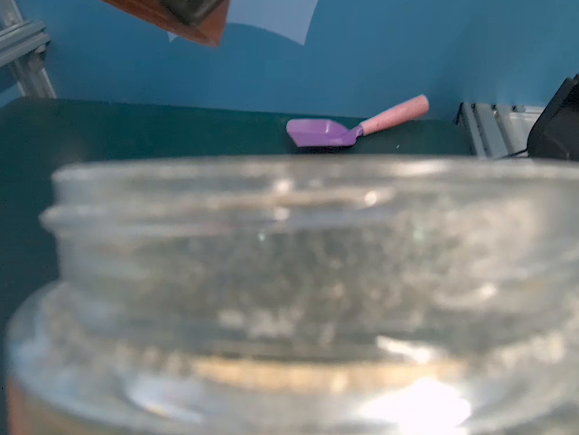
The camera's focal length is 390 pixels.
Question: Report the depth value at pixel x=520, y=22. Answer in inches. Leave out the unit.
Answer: 19.8

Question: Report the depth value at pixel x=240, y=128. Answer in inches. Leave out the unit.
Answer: 21.5

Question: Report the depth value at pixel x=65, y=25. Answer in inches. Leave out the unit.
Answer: 24.2

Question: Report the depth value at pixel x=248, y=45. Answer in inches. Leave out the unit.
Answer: 22.5

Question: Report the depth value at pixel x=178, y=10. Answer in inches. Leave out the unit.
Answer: 4.3

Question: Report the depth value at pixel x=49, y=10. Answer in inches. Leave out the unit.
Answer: 23.9

